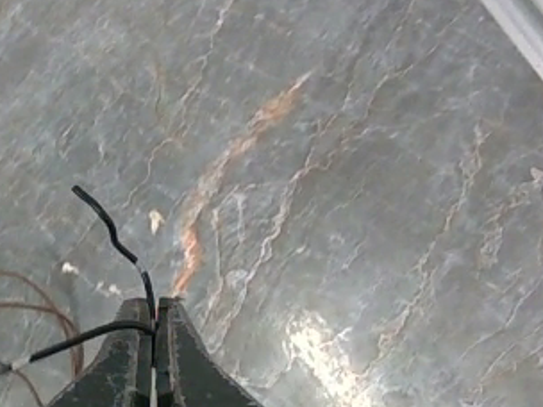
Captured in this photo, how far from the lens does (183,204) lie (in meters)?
0.332

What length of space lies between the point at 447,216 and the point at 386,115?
0.180 feet

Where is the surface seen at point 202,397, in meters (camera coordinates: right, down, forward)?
(-0.009, 0.026, 0.092)

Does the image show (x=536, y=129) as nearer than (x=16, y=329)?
No

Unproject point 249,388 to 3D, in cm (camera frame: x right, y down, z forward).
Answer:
(-1.1, 8.6, 32.4)

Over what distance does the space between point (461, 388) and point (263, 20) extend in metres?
0.194

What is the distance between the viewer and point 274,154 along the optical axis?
336 mm

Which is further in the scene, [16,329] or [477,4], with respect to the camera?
[477,4]

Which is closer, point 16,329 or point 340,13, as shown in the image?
point 16,329

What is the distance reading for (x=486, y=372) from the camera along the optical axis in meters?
0.329

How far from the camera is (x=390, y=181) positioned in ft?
1.106

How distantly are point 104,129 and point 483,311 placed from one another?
196mm

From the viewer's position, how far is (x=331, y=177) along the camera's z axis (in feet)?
1.103

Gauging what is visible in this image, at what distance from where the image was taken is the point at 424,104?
342mm

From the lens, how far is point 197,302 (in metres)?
0.327

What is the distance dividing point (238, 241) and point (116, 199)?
0.203 feet

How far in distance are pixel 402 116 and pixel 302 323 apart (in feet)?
0.352

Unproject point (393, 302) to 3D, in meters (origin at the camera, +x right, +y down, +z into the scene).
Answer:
(0.055, 0.046, 0.331)

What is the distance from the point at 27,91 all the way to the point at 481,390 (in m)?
0.256

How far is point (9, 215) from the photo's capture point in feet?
1.076

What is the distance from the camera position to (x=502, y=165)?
13.38 inches
